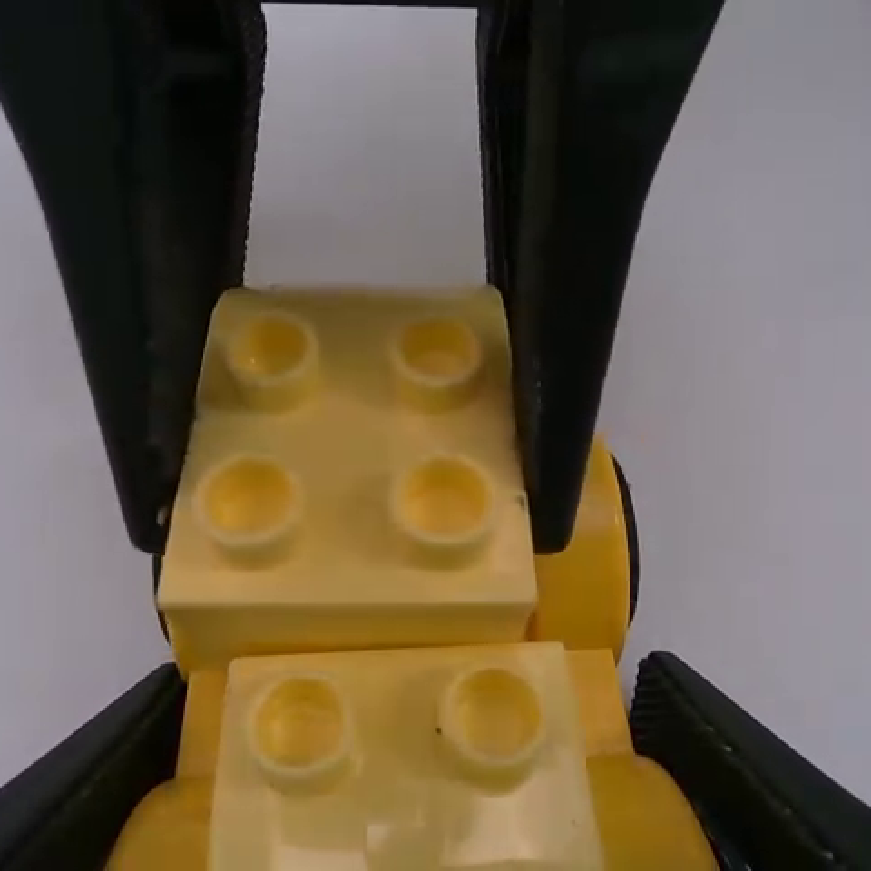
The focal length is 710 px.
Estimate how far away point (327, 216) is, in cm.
17.4
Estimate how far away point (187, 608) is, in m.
0.062
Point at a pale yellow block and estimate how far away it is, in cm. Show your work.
Position in the image: (205, 685)
Edge pixels: (195, 775), (208, 669)
Span in the image = √((208 − 195)² + (775 − 669)²) = 107 px
True span ≈ 1.0 cm
Distance from the camera = focal length × true span / span in the image = 710 × 1.0 / 107 = 6.6 cm
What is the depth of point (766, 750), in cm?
6.6
